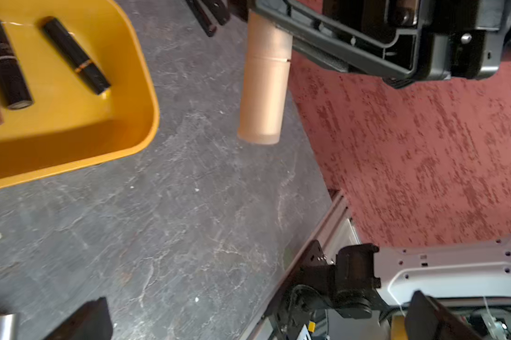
To bring the storage box at pixel (x=149, y=121) to the horizontal middle of the image, push it to the right.
direction to move the storage box at pixel (x=149, y=121) to reach the peach lipstick at pixel (x=261, y=77), left or right: right
In terms of distance from the viewer, the storage box at pixel (x=149, y=121) is, compared with the peach lipstick at pixel (x=261, y=77), farther.
Gripper direction (vertical, image) to get closer to the peach lipstick at pixel (x=261, y=77): up.
